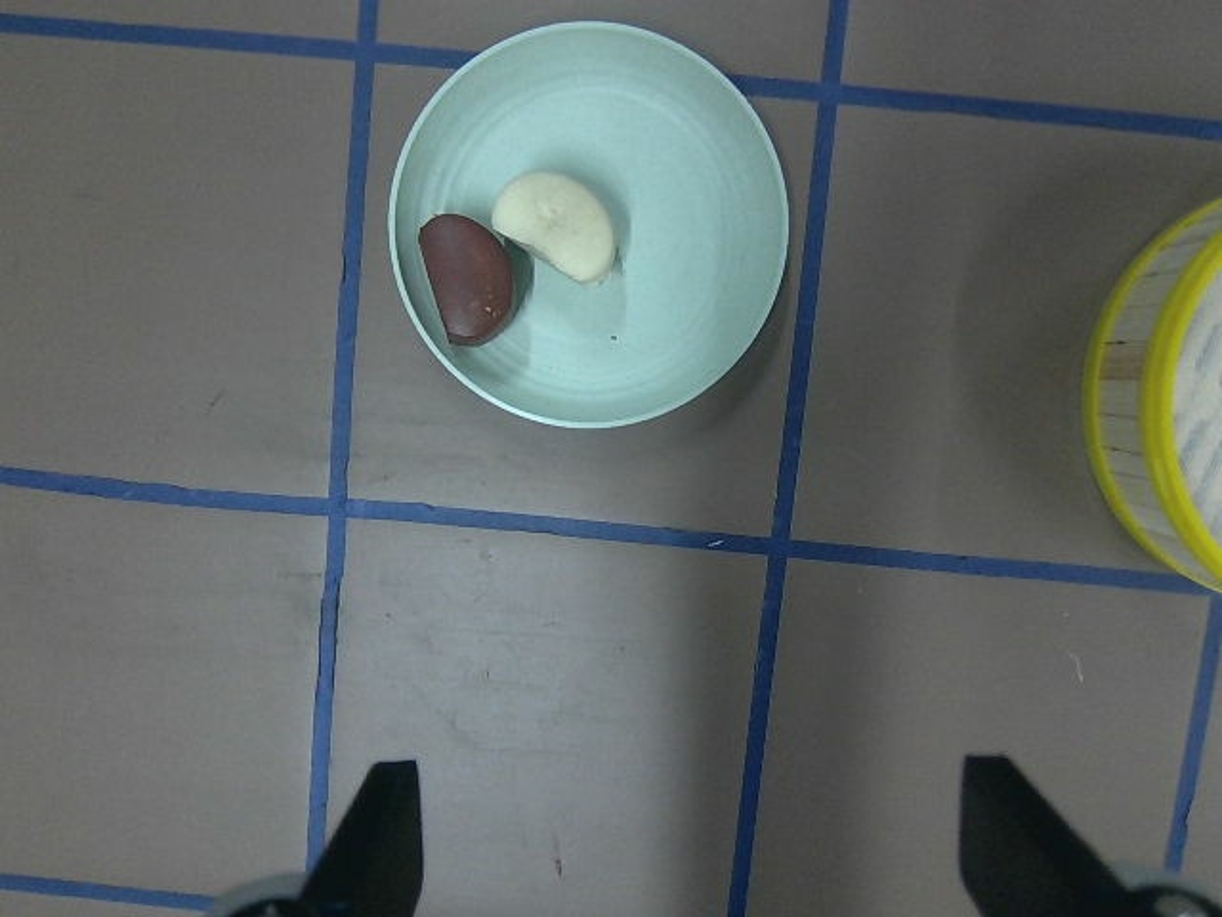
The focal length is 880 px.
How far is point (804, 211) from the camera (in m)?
0.46
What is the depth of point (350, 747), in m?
0.50
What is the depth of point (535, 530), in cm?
48.3
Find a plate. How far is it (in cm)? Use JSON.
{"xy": [688, 247], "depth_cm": 46.5}
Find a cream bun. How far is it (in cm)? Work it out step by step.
Pixel: (556, 224)
Edge pixels: (502, 189), (615, 254)
Size in pixels = sqrt((615 - 502)^2 + (254 - 189)^2) = 130 px
Physical size ≈ 6.3 cm
Depth = focal length * physical size / size in pixels = 880 * 6.3 / 130 = 42.6 cm
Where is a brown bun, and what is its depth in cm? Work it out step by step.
Pixel: (470, 279)
Edge pixels: (454, 214), (490, 339)
Size in pixels = sqrt((490 - 454)^2 + (339 - 214)^2) = 130 px
Physical size ≈ 6.3 cm
Depth = focal length * physical size / size in pixels = 880 * 6.3 / 130 = 42.6 cm
